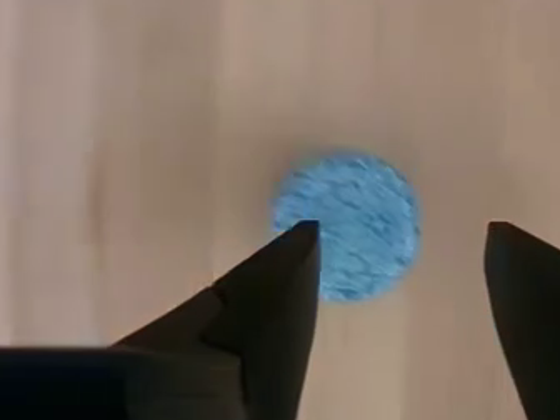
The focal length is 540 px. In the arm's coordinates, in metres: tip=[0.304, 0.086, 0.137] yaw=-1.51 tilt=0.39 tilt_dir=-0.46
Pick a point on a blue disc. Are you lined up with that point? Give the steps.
Blue disc: pixel (344, 192)
Where the gripper would land: (324, 196)
Error right in the image ≈ 0.008 m
Error up in the image ≈ 0.002 m
Image right, in the arm's axes = (cos(yaw), sin(yaw)) = (cos(-1.51), sin(-1.51)) = (0.061, -0.998)
Image up, in the arm's axes = (-sin(yaw), cos(yaw)) = (0.998, 0.061)
Move = error right · image right + error up · image up = 0.008 · (0.061, -0.998) + 0.002 · (0.998, 0.061) = (0.002, -0.008) m
Target = tip + move = (0.304, 0.086) + (0.002, -0.008) = (0.306, 0.078) m
Length of the move = √(0.002² + (-0.008)²) = 0.008 m
Lined up (within 0.02 m)? 0.008 < 0.02, so yes
